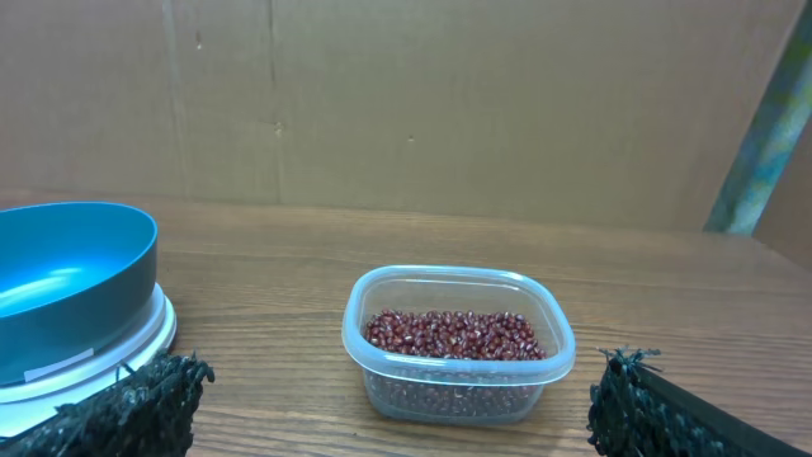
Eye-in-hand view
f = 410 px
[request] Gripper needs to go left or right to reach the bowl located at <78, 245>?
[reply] It's left for the bowl located at <78, 245>.
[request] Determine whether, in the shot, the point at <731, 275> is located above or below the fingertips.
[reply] In the shot, the point at <731, 275> is above the fingertips.
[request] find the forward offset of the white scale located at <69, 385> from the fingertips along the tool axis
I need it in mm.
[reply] 124 millimeters more.
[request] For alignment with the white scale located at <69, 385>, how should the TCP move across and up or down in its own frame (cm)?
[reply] The gripper should go 22 centimeters left and 13 centimeters down.
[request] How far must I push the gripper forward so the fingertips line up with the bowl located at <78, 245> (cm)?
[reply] That'd be 24 centimeters.
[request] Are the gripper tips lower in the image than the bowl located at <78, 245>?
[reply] Yes.
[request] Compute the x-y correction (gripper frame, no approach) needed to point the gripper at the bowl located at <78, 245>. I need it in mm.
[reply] To center the bowl located at <78, 245> on the tool axis, the gripper moves 284 millimeters left and 91 millimeters down.
